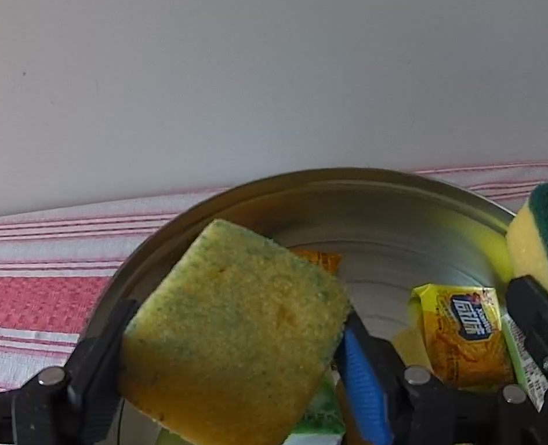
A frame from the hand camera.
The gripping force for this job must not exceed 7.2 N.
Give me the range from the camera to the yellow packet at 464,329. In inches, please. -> The camera sees the yellow packet at 464,329 at a depth of 6.8 in.
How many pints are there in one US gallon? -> There are eight US pints in one US gallon.
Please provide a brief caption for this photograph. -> Gripper with a sponge above a metal basin
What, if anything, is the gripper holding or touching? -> The gripper appears to be holding a worn, yellowish, square sponge-like object.
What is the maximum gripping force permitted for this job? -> 7.2 N
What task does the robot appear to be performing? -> Moving a sponge at a metal basin
